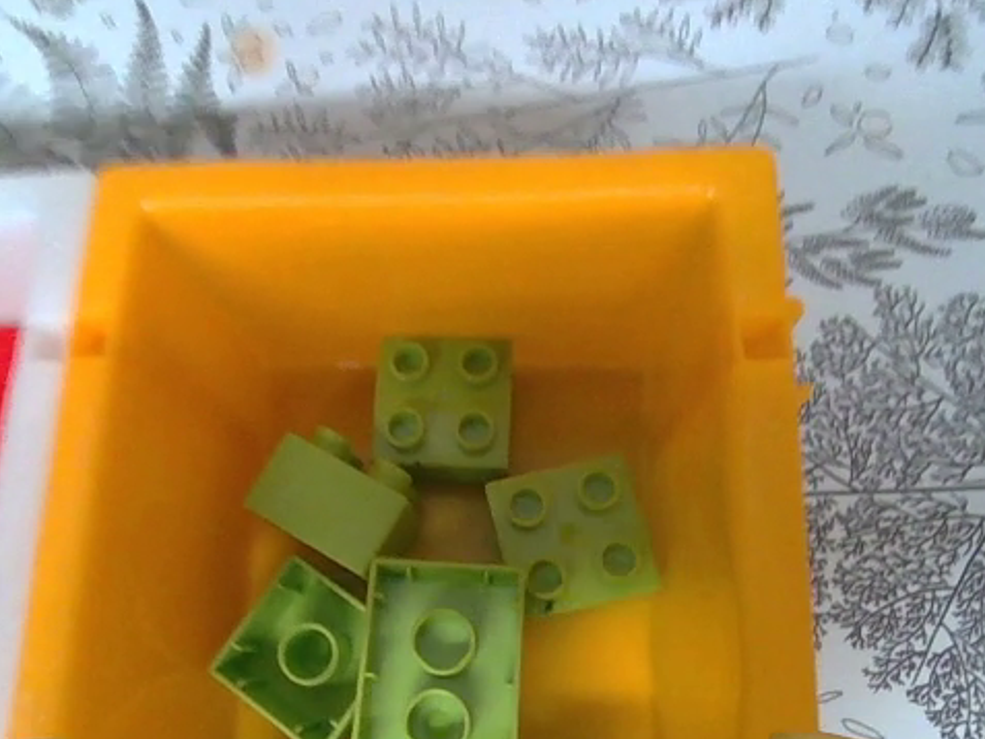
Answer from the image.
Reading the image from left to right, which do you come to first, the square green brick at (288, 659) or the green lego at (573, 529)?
The square green brick.
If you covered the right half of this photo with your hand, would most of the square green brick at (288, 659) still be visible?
Yes.
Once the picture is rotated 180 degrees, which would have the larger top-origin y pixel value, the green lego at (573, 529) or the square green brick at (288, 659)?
The green lego.
